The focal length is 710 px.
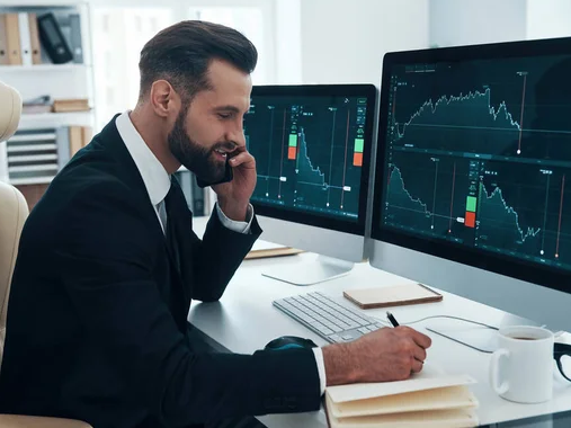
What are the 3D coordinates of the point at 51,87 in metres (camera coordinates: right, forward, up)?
(-1.33, 4.00, 0.72)

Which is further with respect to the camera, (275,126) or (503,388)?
(275,126)

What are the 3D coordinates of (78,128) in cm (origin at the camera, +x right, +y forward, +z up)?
(-112, 382, 46)

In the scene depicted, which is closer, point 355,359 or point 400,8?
point 355,359

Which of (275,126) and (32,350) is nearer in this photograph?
(32,350)

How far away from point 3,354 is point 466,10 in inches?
159

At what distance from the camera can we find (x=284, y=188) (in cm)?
183

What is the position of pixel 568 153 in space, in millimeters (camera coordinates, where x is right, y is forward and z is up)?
(435, 1096, 93)

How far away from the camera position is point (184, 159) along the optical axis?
4.40 ft

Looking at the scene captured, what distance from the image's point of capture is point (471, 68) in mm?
1276

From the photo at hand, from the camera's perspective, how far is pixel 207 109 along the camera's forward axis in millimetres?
1303

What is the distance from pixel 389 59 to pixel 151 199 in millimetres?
578

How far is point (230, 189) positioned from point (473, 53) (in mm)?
623

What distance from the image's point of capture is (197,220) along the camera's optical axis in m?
2.67

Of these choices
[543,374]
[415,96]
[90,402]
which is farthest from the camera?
[415,96]

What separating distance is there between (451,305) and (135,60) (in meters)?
3.61

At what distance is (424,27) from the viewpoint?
496 centimetres

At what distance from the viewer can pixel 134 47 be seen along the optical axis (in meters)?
4.65

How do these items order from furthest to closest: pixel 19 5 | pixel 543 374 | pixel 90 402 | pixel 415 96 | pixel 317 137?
1. pixel 19 5
2. pixel 317 137
3. pixel 415 96
4. pixel 90 402
5. pixel 543 374

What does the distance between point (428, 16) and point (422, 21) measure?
0.24 feet

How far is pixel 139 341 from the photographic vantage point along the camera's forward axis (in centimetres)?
103

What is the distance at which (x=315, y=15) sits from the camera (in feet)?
15.2

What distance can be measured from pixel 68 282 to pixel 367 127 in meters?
0.77
